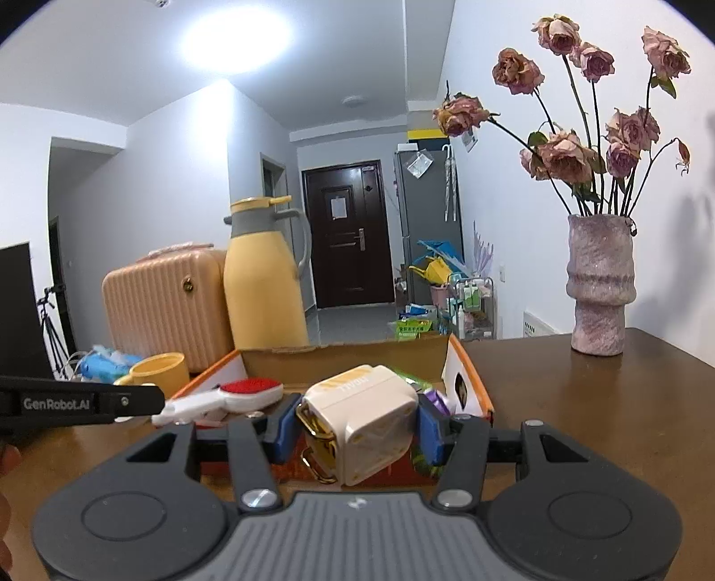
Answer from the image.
Q1. Which is farther out, point (374, 178) or point (243, 248)?
A1. point (374, 178)

Q2. What's the camera depth reading for point (270, 91), in centimetres? Leave out the unit.
A2. 285

Q3. Point (456, 475) to point (374, 178), how far, in centimetres? Leave out the unit.
A3. 492

